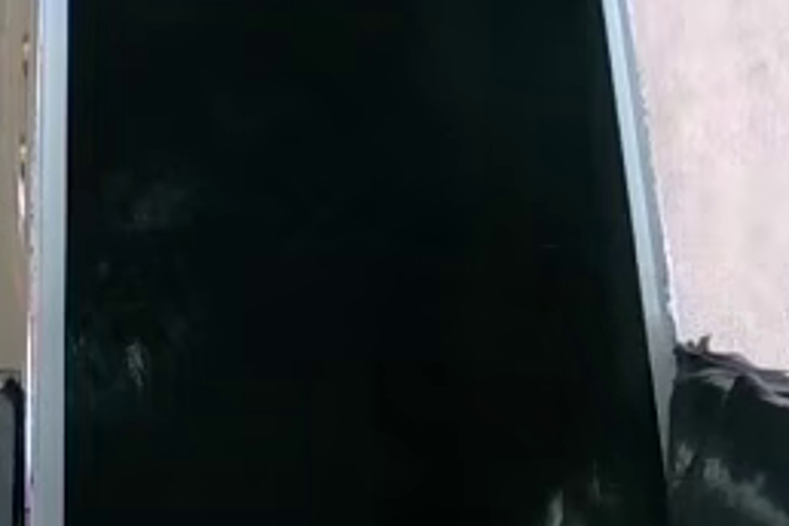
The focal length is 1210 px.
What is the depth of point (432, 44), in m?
0.11
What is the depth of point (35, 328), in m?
0.10
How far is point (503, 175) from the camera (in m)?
0.10
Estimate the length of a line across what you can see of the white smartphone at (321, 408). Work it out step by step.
Real size ≈ 5.0 cm
Opposite edges: (29, 408), (662, 408)
Size in pixels = 662 - 29 = 633 px
